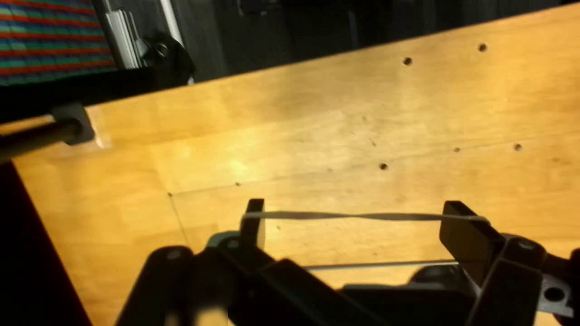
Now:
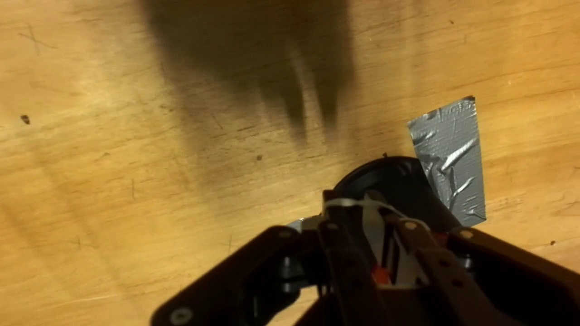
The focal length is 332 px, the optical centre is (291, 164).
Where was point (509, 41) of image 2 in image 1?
[510, 212]
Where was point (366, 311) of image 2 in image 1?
on the gripper
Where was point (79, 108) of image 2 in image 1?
[301, 224]
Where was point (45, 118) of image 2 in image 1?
[287, 227]
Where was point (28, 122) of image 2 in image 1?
[280, 228]
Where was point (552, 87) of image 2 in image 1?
[540, 235]
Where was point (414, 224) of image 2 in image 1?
on the gripper
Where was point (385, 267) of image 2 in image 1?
on the gripper
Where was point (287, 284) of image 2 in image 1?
on the gripper
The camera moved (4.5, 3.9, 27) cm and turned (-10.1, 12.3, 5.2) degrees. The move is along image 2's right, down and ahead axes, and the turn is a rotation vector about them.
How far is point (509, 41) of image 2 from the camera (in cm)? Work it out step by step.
Match in image 1: (510, 212)
Lens distortion: small
Corrected for the turn = (510, 212) rotated by (10.1, -12.3, -5.2) degrees = (419, 136)
Disparity in y = 136 - 41 = 95 px
Pixels from centre = 136 - 164 = -28 px
Depth = (focal length × move down - pixels from centre × move ahead) / disparity = (332 × 3.9 - (-28) × 27) / 95 = (1294.8 - (-756)) / 95 = 2050.8 / 95 = 21.6 cm
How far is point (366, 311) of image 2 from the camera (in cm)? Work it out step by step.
Match in image 1: it moves with the camera, so can't triangulate
Depth by eye ≈ 7.5 cm
